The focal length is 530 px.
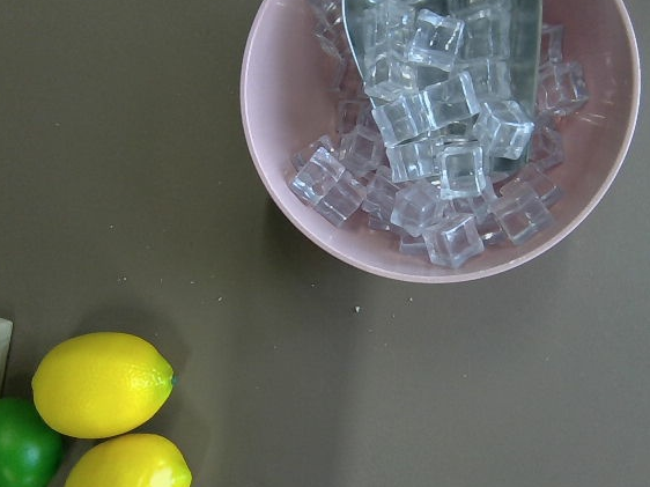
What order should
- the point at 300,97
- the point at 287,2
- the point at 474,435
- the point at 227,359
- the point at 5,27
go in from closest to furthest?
the point at 287,2
the point at 300,97
the point at 474,435
the point at 227,359
the point at 5,27

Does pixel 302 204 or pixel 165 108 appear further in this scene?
pixel 165 108

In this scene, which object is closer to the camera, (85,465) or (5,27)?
(85,465)

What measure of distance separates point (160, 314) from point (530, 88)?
287 mm

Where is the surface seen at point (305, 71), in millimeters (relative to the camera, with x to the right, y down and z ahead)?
(-12, -108, 332)

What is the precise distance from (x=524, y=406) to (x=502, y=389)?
0.058ft

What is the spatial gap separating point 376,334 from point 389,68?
0.178 m

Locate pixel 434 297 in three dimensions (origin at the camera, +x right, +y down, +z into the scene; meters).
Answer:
(0.074, 0.037, 0.361)

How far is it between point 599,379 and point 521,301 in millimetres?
70

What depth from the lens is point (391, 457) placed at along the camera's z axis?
1.202ft

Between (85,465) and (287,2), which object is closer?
(287,2)

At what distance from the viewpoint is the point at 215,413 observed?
386 millimetres

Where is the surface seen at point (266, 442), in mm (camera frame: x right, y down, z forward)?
(-41, 140, 380)

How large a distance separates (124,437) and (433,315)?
22.0 cm

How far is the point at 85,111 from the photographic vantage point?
1.317ft

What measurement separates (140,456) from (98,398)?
4.6 cm

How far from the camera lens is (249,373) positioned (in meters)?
0.382

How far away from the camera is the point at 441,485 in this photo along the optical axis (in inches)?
14.23

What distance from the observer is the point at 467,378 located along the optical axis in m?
0.358

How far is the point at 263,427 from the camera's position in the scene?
1.249ft

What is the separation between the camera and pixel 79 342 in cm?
35.2

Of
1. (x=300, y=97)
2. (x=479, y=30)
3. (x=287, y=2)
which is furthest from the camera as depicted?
(x=300, y=97)

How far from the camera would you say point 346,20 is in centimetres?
28.0
